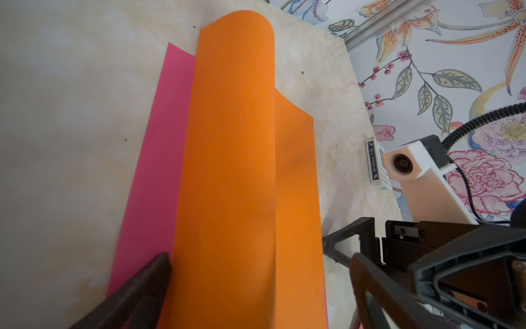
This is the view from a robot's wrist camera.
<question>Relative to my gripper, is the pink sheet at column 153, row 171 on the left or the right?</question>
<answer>left</answer>
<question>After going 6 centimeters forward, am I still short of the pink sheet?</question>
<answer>Nope.</answer>
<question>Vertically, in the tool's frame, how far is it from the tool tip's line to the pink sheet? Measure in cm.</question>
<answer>up by 3.6</answer>
